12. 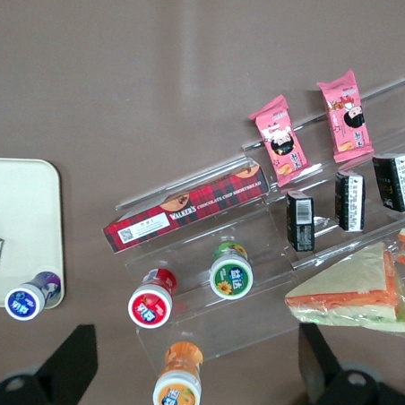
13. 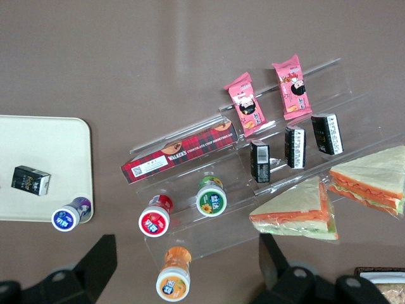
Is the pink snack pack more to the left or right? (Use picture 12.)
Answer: right
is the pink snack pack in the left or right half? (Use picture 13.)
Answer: right
